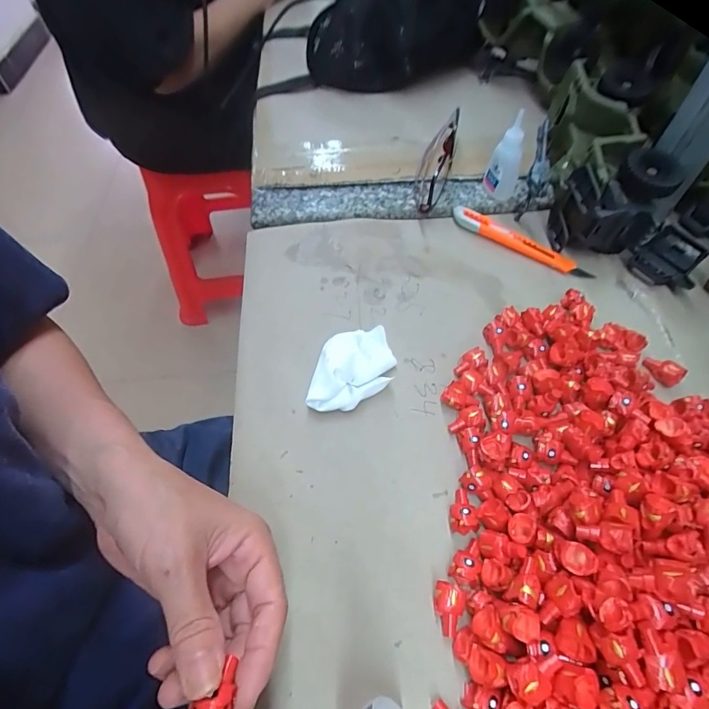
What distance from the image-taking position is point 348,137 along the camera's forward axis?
0.474 metres

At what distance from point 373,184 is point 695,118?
26.3 centimetres

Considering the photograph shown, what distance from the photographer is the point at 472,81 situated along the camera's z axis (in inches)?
21.91

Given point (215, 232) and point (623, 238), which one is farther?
point (215, 232)

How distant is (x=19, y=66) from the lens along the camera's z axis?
76.13 inches

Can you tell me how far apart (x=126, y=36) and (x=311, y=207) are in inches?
19.12

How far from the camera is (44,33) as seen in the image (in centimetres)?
198.0

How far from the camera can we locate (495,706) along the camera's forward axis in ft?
0.689

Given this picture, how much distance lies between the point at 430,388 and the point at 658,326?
7.72 inches

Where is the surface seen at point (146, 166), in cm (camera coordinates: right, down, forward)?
(-42.1, -38.1, 86.2)

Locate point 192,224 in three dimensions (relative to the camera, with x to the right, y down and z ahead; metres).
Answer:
(-0.528, -0.423, 1.390)

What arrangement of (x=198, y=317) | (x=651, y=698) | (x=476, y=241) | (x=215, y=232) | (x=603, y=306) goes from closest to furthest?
(x=651, y=698)
(x=603, y=306)
(x=476, y=241)
(x=198, y=317)
(x=215, y=232)

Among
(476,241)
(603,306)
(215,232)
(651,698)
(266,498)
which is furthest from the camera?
(215,232)

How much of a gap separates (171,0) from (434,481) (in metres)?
0.699

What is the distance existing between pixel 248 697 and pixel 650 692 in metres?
0.175

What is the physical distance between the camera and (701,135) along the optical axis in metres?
0.336

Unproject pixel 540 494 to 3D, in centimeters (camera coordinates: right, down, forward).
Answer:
(11.0, 8.3, 26.0)

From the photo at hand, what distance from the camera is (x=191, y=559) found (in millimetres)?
196

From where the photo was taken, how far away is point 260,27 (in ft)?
2.196

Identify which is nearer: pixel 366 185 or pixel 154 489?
pixel 154 489

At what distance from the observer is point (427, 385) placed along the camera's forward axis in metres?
0.323

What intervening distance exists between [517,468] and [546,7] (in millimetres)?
566

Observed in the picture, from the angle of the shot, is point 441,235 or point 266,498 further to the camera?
point 441,235
